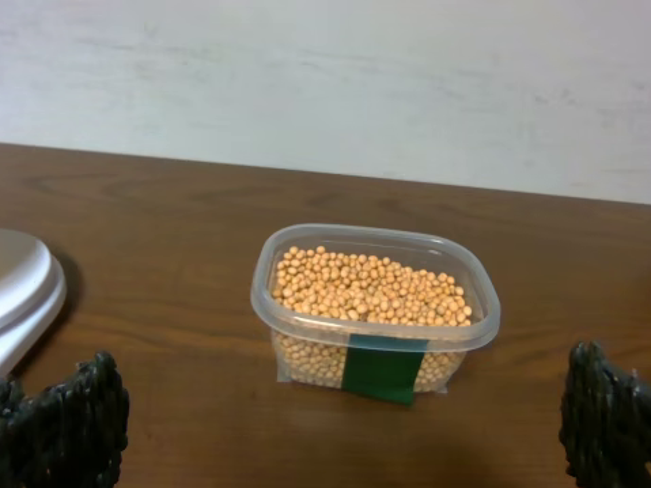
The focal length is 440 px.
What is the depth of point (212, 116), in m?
0.58
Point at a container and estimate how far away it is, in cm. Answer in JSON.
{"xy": [317, 341], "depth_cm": 26.3}
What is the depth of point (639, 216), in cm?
58.1
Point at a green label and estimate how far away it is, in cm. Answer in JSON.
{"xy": [381, 371], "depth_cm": 27.7}
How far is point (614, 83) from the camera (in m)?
0.57
